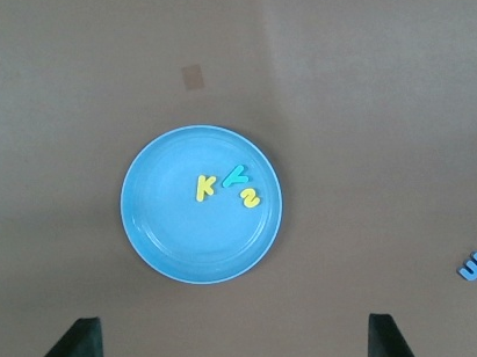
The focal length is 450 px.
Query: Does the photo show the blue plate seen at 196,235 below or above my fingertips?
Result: Above.
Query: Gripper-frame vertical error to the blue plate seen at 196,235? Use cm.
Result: Down: 8 centimetres.
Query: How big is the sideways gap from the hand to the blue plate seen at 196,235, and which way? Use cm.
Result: Left: 8 centimetres.
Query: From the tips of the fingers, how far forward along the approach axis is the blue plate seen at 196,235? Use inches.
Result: 16 inches.
